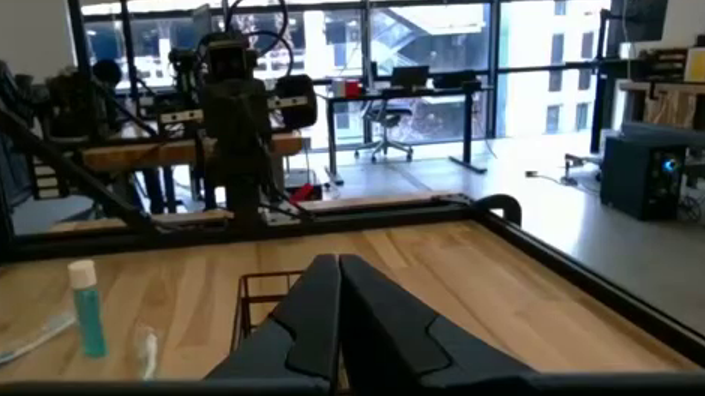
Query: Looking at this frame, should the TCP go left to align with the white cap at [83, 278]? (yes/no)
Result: Yes
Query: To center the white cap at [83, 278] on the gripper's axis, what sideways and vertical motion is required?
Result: 20.4 cm to the left, then 16.5 cm down
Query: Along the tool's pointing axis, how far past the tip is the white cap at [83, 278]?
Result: ~28.6 cm
